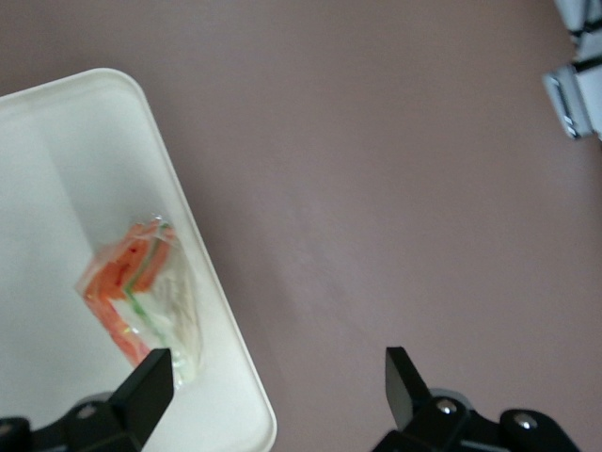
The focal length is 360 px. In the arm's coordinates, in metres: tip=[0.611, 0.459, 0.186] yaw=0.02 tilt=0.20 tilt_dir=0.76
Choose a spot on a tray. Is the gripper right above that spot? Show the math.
Tray: pixel (66, 151)
Where the gripper would land: (266, 285)
Error right in the image ≈ -0.172 m
Error up in the image ≈ 0.125 m
Image right, in the arm's axes = (cos(yaw), sin(yaw)) = (cos(0.02), sin(0.02)) = (1.000, 0.020)
Image up, in the arm's axes = (-sin(yaw), cos(yaw)) = (-0.020, 1.000)
Move = error right × image right + error up × image up = -0.172 × (1.000, 0.020) + 0.125 × (-0.020, 1.000) = (-0.174, 0.122) m
Target = tip + move = (0.611, 0.459) + (-0.174, 0.122) = (0.437, 0.581) m
Length of the move = √((-0.174)² + 0.122²) = 0.213 m
Lined up (within 0.02 m)? 0.213 ≥ 0.02, so no
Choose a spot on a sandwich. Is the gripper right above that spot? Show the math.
Sandwich: pixel (141, 292)
Where the gripper would land: (266, 285)
Error right in the image ≈ -0.084 m
Error up in the image ≈ 0.014 m
Image right, in the arm's axes = (cos(yaw), sin(yaw)) = (cos(0.02), sin(0.02)) = (1.000, 0.020)
Image up, in the arm's axes = (-sin(yaw), cos(yaw)) = (-0.020, 1.000)
Move = error right × image right + error up × image up = -0.084 × (1.000, 0.020) + 0.014 × (-0.020, 1.000) = (-0.084, 0.012) m
Target = tip + move = (0.611, 0.459) + (-0.084, 0.012) = (0.527, 0.471) m
Length of the move = √((-0.084)² + 0.012²) = 0.085 m
Lined up (within 0.02 m)? 0.085 ≥ 0.02, so no
